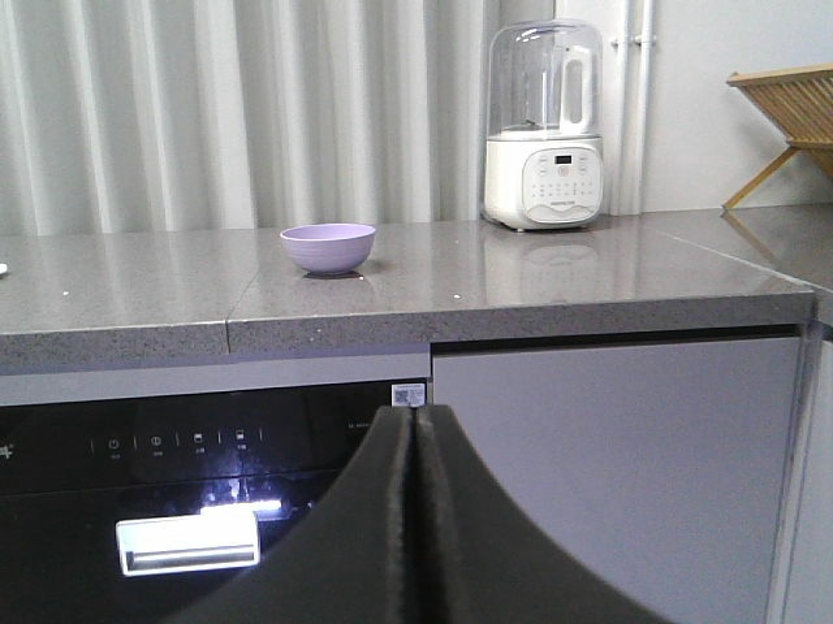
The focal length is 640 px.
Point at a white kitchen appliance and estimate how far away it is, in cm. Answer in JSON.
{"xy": [544, 68], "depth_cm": 117.3}
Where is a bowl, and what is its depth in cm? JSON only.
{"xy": [326, 247], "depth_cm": 84.6}
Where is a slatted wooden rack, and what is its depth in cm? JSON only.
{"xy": [794, 98], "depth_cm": 115.4}
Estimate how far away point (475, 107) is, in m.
1.294
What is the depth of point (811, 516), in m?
0.808
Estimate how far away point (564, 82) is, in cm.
115.3
